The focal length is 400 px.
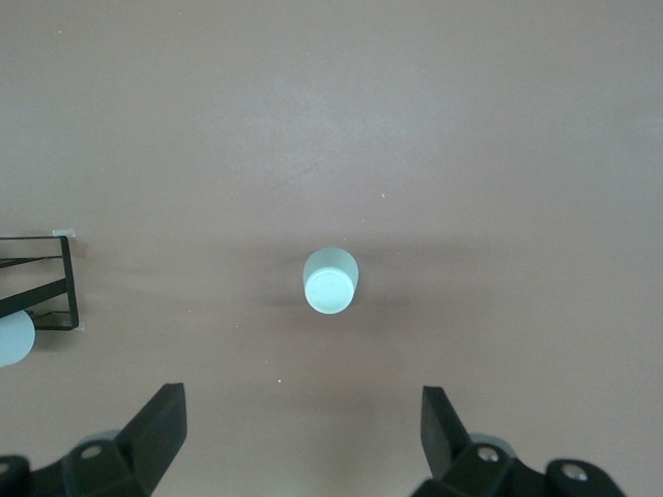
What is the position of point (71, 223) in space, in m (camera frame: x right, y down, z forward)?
(-0.354, -0.036, 0.536)

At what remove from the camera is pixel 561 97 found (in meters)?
0.50

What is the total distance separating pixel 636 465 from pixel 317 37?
2.482ft

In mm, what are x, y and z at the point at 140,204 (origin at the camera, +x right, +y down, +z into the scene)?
(-258, -61, 531)

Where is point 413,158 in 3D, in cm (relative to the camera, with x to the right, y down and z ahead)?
(10.3, -11.8, 51.7)

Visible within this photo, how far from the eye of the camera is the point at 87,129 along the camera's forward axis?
0.51 m

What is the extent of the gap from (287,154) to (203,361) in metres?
0.31

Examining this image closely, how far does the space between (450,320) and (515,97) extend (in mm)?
303

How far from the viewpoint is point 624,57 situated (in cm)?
49.2

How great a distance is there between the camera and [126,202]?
531 mm

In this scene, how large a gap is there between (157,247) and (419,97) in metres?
0.40

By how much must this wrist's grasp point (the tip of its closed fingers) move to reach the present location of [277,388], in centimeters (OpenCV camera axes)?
(-7.1, 14.0, 41.3)

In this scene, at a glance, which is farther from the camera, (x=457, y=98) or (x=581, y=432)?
(x=581, y=432)

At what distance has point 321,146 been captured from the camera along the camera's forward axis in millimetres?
515

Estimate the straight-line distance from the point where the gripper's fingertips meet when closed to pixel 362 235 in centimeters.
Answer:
38.3

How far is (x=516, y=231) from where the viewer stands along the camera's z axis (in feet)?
1.75

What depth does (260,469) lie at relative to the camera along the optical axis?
601 millimetres

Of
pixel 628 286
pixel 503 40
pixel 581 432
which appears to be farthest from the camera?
pixel 581 432

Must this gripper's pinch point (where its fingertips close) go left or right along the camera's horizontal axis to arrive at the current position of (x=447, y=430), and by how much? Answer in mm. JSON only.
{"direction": "right", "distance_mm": 44}

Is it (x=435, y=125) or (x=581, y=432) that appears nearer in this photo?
(x=435, y=125)

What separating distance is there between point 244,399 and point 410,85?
486mm

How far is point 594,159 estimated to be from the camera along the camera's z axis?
1.689 feet

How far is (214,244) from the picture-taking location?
0.54m

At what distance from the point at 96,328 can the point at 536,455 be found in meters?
0.67

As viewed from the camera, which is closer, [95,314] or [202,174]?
[202,174]

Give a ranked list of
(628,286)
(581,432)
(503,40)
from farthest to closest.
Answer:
(581,432) → (628,286) → (503,40)

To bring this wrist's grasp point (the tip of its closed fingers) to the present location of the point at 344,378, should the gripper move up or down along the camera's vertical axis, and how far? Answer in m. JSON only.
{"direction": "down", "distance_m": 0.124}
